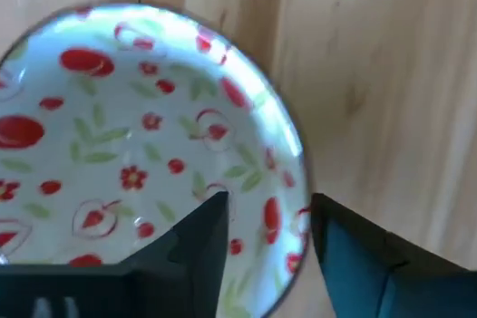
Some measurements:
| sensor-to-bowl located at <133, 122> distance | 6.0 in |
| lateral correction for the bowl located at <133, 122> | left |
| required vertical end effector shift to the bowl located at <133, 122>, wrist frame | 0.8 in up |
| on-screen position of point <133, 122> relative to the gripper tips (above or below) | above |
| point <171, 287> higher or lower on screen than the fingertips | lower |
